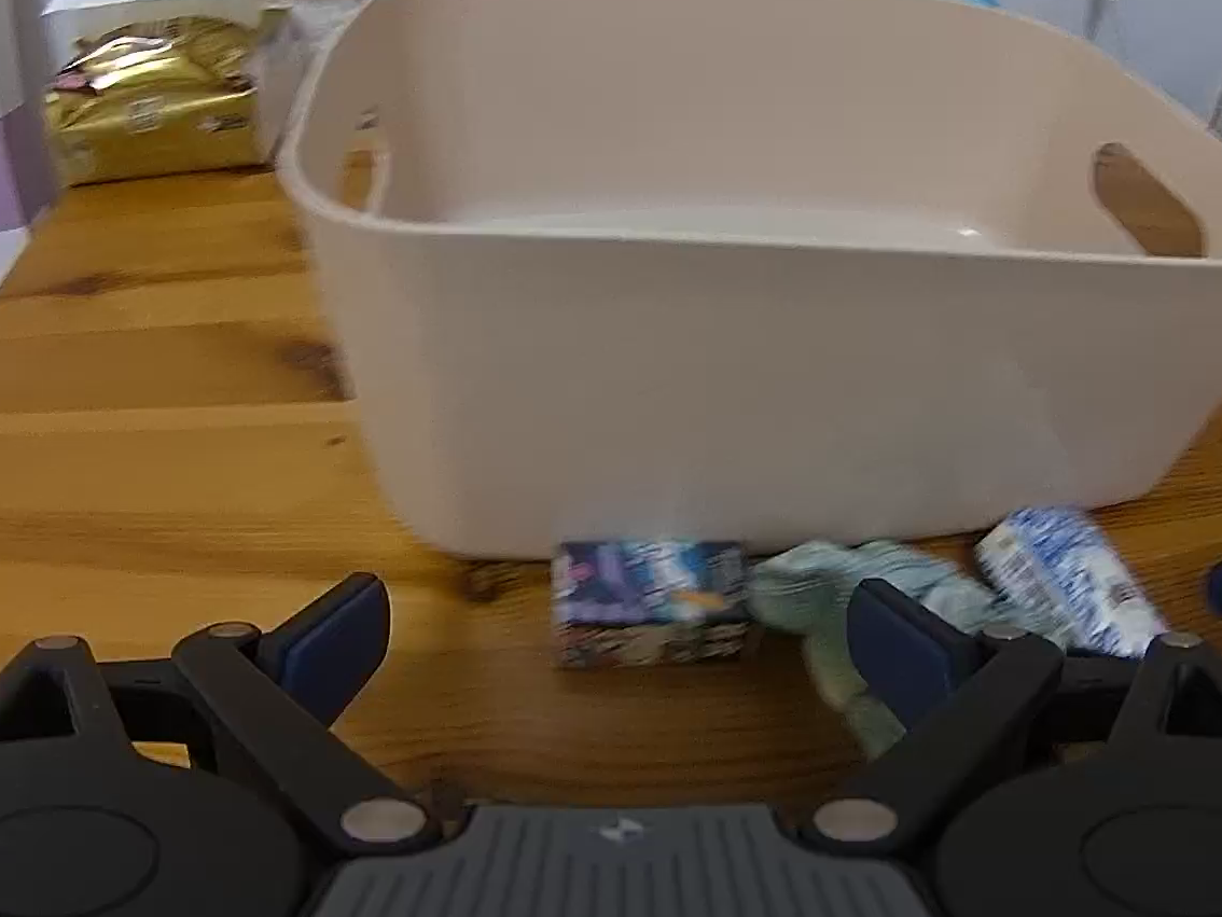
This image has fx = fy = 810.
toward the gold packet, the camera-relative depth direction for the bin near x=759, y=360: farther
Left/right direction to push the small box near x=651, y=602 to the gold packet: left.
The way the bin near x=759, y=360 must go, vertically in the frame, to land at the gold packet is up.
Horizontally in the image, the bin near x=759, y=360 is, relative to the gold packet, to the right.
Pushing the gold packet to the small box near x=651, y=602 moves it, in depth from the camera, closer
